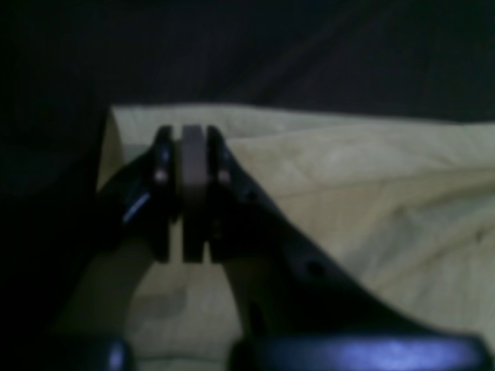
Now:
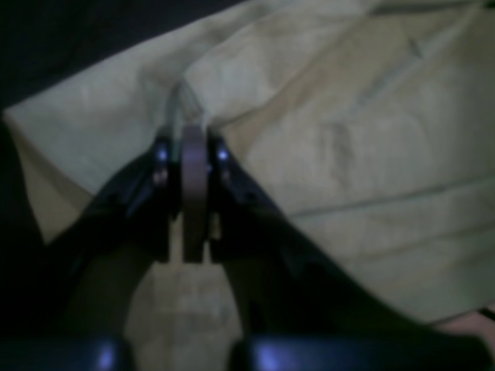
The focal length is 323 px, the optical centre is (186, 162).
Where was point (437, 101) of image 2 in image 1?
[481, 286]
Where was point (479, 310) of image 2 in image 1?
out of view
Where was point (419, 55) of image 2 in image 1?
[478, 239]
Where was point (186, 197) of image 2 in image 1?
on the gripper
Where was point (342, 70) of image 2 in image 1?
[413, 235]
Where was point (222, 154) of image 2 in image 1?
on the gripper
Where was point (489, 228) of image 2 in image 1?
out of view
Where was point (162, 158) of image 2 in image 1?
on the gripper
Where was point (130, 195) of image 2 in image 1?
on the gripper
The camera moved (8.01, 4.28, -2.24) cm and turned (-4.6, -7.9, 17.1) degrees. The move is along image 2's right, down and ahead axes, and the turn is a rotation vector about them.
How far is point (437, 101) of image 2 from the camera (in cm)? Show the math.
Same point in image 1: (481, 286)
Lens distortion: too large to triangulate
Depth: about 22.0 cm
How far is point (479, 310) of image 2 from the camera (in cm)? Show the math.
Same point in image 1: out of view, so can't triangulate
Depth: about 23.8 cm
